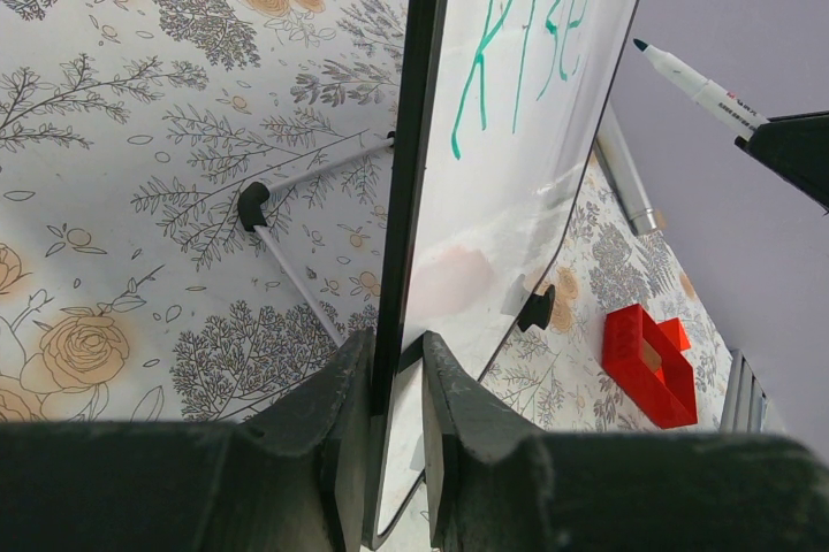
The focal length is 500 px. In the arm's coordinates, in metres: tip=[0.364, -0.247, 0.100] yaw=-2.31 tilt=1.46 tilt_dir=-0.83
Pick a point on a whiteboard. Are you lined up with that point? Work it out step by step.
Whiteboard: pixel (530, 51)
Spot straight below the gripper: (394, 343)
Gap right in the picture ≈ -0.004 m
Gap up in the picture ≈ 0.068 m
Picture right, in the arm's axes = (cos(yaw), sin(yaw)) = (cos(-2.31), sin(-2.31)) = (-0.674, -0.739)
Picture up, in the arm's axes = (-sin(yaw), cos(yaw)) = (0.739, -0.674)
Move = gap right × picture right + gap up × picture up = -0.004 × (-0.674, -0.739) + 0.068 × (0.739, -0.674) = (0.053, -0.043) m
Target = tip + move = (0.364, -0.247) + (0.053, -0.043) = (0.417, -0.290) m
Length of the move = √(0.053² + (-0.043)²) = 0.068 m
Lined up (within 0.02 m)? 0.068 ≥ 0.02, so no
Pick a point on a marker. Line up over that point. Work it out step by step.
Marker: pixel (730, 109)
Spot straight below the gripper: (394, 343)
Gap right in the picture ≈ 0.110 m
Gap up in the picture ≈ 0.110 m
Picture right, in the arm's axes = (cos(yaw), sin(yaw)) = (cos(-2.31), sin(-2.31)) = (-0.674, -0.739)
Picture up, in the arm's axes = (-sin(yaw), cos(yaw)) = (0.739, -0.674)
Move = gap right × picture right + gap up × picture up = 0.110 × (-0.674, -0.739) + 0.110 × (0.739, -0.674) = (0.007, -0.155) m
Target = tip + move = (0.364, -0.247) + (0.007, -0.155) = (0.371, -0.402) m
Length of the move = √(0.007² + (-0.155)²) = 0.155 m
Lined up to begin with (within 0.02 m)? 0.155 ≥ 0.02, so no
